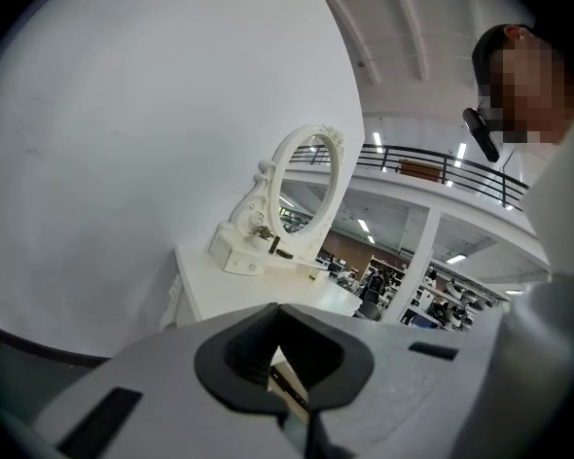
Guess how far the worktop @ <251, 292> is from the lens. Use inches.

15.6 inches

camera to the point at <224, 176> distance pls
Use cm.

47.2 centimetres

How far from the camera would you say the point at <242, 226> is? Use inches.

21.5 inches

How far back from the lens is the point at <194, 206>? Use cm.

43.1 centimetres

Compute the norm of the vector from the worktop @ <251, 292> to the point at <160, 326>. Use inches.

16.8 inches

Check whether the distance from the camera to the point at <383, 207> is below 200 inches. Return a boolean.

true

